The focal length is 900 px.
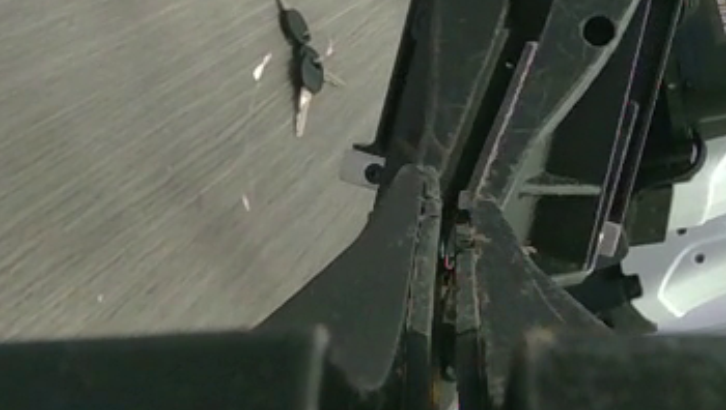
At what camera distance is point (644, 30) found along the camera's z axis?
0.724 feet

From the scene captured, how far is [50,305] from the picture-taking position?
0.36 m

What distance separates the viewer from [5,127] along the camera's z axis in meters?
0.36

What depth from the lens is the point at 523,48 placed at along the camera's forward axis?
8.06 inches

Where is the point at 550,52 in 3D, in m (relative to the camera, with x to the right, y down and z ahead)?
(0.043, -0.035, 0.199)

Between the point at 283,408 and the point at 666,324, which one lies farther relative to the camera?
the point at 666,324

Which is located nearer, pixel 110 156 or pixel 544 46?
pixel 544 46

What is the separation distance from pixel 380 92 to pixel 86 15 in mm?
261

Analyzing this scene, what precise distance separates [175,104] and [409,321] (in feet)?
1.24

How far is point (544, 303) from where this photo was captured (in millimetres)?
92

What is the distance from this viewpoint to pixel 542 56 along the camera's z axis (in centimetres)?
19.9

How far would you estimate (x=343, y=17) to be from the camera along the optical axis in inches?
24.49

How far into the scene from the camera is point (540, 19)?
0.682ft

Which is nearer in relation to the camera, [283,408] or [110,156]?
[283,408]

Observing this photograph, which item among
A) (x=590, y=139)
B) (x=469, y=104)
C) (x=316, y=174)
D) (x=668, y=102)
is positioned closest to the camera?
(x=469, y=104)

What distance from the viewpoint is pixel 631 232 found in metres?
0.37

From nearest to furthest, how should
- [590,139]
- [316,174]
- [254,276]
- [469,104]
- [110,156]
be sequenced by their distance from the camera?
[469,104], [590,139], [110,156], [254,276], [316,174]

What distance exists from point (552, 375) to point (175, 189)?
1.340ft

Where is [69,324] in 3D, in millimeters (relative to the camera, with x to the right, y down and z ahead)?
(-110, 44, 366)

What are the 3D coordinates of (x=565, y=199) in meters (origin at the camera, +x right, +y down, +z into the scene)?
(0.052, -0.001, 0.228)

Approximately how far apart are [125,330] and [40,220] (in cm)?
5.7

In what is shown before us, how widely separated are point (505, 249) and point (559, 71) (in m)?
0.10

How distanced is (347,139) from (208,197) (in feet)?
0.49
